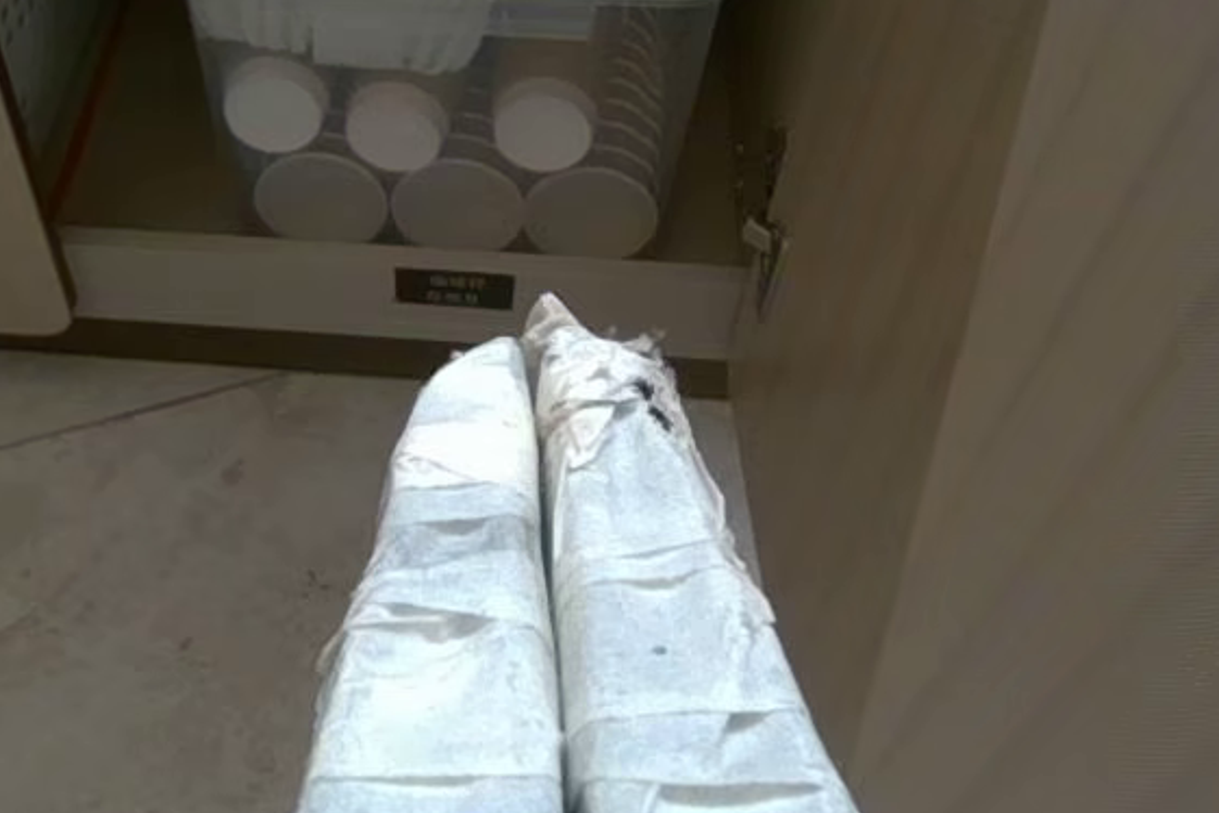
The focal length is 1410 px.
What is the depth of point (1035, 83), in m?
0.435
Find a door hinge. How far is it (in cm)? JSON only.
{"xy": [755, 155], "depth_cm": 78.2}
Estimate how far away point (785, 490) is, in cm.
72.1
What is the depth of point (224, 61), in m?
0.768
